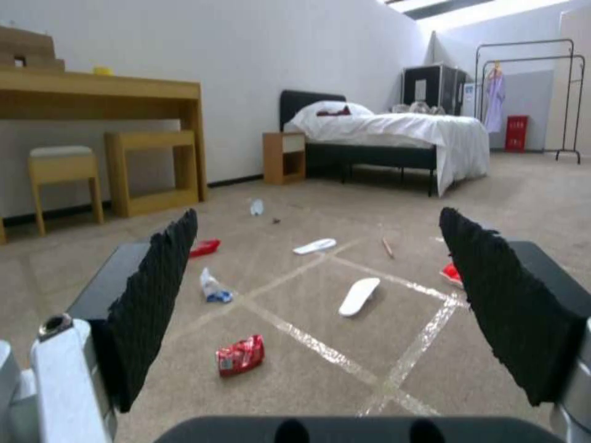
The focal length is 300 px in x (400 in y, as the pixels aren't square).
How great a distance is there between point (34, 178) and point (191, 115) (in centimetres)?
117.2

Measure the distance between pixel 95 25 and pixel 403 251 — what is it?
2652mm

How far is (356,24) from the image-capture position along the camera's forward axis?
15.810ft

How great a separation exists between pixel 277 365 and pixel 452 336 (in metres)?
0.550

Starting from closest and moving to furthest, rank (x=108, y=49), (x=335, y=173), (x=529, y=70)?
(x=108, y=49) < (x=335, y=173) < (x=529, y=70)

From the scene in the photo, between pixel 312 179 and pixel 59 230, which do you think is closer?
pixel 59 230

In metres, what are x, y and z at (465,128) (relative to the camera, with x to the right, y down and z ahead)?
(1.740, -0.718, 3.062)

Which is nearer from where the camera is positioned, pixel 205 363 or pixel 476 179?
pixel 205 363

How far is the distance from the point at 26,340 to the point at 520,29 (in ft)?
24.698

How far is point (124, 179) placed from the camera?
7.178 feet

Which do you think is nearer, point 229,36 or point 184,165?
point 184,165

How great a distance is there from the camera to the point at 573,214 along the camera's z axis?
2091 millimetres

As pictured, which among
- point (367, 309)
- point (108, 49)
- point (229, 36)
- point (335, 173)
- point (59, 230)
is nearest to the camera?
point (367, 309)

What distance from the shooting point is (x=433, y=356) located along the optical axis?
0.856 m

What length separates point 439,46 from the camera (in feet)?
22.213

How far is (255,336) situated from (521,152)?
6.511m

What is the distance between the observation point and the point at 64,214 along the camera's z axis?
90.75 inches

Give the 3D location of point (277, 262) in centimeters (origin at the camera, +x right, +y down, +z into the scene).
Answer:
(-9.5, 15.1, 147.8)

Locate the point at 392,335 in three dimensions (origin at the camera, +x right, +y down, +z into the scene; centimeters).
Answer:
(30.3, 27.0, 94.2)

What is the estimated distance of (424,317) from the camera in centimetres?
102.6

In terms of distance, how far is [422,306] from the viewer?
1.088 m

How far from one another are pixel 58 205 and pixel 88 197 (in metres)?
0.201

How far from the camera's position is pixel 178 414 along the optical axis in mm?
706
